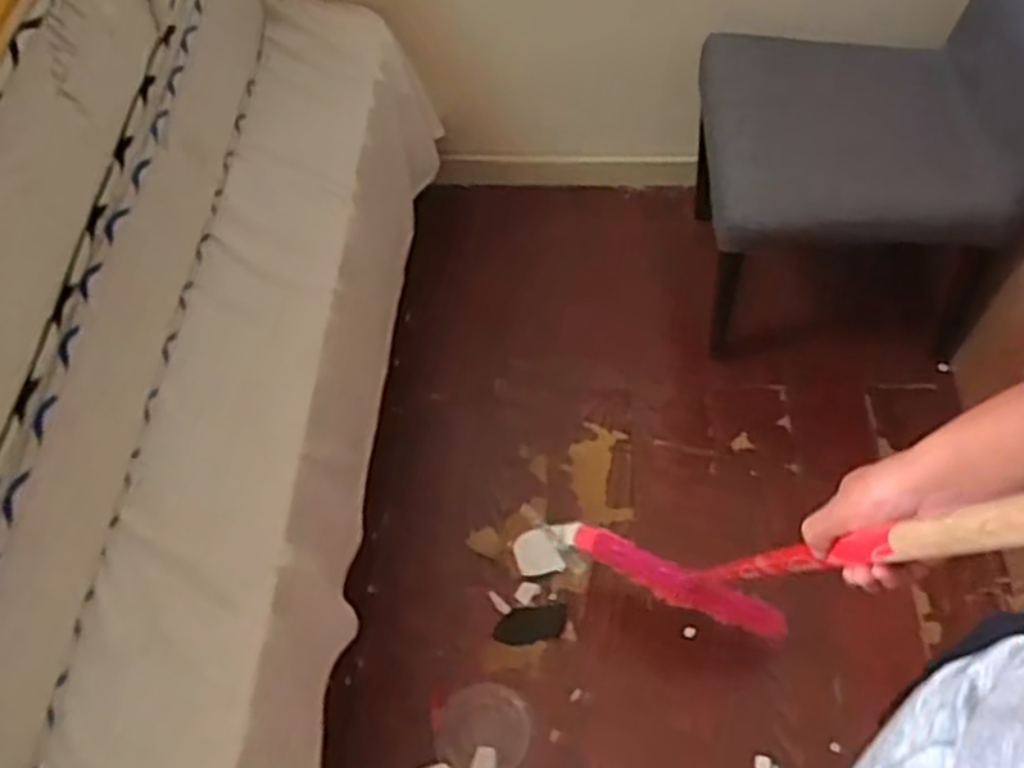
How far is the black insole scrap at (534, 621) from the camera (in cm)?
138.8
